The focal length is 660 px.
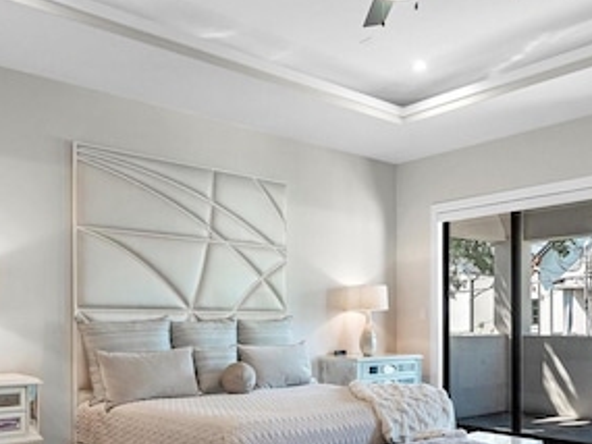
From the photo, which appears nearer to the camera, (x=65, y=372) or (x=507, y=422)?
(x=65, y=372)

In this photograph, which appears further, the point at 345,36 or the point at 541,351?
the point at 541,351

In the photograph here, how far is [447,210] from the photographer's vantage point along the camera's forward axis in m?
6.75

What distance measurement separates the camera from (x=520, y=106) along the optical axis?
5414mm

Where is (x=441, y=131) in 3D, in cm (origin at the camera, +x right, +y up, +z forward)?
(134, 80, 617)

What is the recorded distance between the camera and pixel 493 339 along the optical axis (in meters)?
6.46

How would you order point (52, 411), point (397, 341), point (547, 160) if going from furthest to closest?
point (397, 341)
point (547, 160)
point (52, 411)

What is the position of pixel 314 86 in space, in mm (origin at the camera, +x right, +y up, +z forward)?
(159, 1014, 5301)

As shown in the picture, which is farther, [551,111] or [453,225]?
[453,225]

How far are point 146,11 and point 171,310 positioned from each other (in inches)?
86.2

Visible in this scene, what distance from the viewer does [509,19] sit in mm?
4497

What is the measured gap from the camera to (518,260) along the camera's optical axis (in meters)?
6.31

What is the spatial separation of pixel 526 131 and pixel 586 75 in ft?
4.49

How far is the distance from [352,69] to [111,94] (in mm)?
1859

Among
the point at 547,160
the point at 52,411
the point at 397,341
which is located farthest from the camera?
the point at 397,341

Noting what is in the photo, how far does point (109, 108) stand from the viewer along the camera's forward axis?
5.34 m

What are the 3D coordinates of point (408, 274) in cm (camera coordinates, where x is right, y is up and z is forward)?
(122, -59, 708)

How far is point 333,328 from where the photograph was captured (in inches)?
256

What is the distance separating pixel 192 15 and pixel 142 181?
1.40 metres

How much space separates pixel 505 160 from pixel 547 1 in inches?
87.0

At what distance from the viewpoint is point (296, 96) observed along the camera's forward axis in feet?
17.4

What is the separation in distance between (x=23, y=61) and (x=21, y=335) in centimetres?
185

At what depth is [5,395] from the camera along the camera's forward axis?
4.05m
